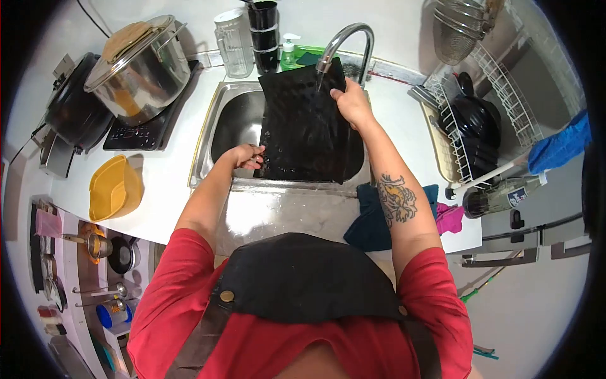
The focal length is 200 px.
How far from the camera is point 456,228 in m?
0.401

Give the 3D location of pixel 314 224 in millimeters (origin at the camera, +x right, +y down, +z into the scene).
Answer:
(29, 73, 412)

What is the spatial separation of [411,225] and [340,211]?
0.185 meters

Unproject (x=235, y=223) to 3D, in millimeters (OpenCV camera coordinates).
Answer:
(-142, 71, 402)

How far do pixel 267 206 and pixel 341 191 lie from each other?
6.58 inches

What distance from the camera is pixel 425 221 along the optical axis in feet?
0.809

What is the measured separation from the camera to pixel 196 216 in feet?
0.977

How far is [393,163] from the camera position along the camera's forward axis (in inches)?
10.87

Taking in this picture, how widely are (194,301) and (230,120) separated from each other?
538mm

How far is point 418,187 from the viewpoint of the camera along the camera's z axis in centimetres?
26.7

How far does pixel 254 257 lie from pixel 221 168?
22.6 cm

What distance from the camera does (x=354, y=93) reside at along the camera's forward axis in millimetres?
291

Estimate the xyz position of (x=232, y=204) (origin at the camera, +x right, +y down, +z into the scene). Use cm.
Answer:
(-15.0, 3.1, 41.4)

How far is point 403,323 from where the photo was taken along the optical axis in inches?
5.84

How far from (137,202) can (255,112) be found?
470 mm

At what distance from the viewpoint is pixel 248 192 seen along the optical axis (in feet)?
1.384

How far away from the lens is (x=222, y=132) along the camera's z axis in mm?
568
